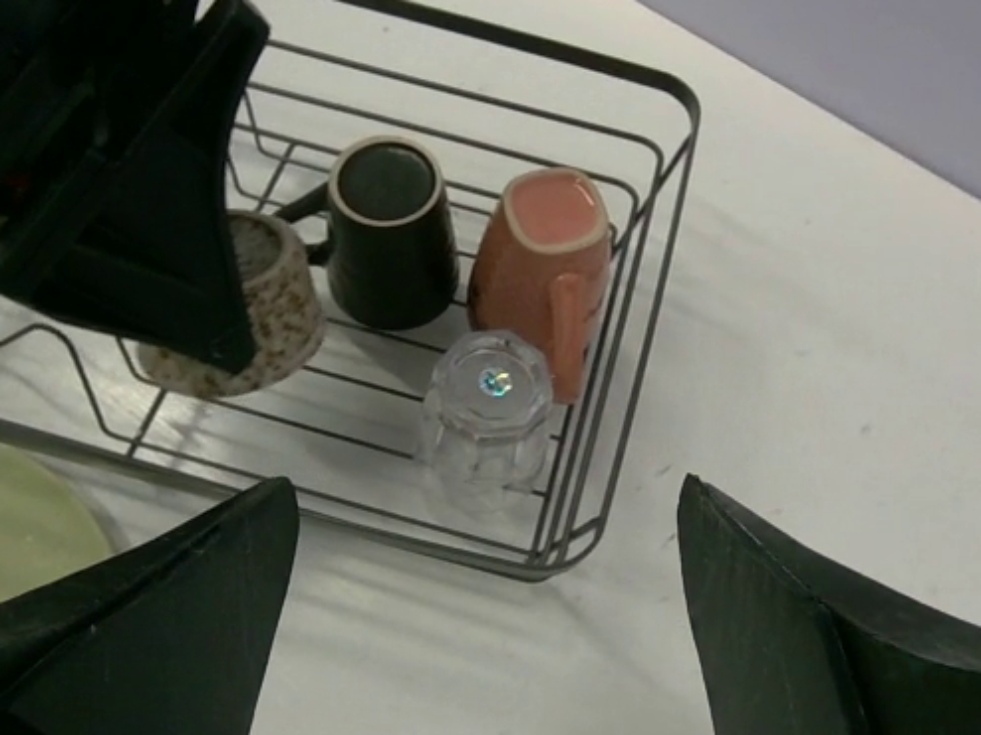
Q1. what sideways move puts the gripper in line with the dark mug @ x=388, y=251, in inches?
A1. 2.0 in left

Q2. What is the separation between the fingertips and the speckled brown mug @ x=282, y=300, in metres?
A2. Approximately 0.161 m

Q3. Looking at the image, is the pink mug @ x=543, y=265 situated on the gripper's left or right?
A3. Right

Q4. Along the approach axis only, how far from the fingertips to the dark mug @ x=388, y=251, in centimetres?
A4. Approximately 19.1 cm

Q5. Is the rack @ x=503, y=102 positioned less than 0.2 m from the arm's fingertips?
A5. No

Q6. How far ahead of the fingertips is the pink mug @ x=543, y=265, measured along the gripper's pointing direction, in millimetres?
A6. Approximately 173 mm

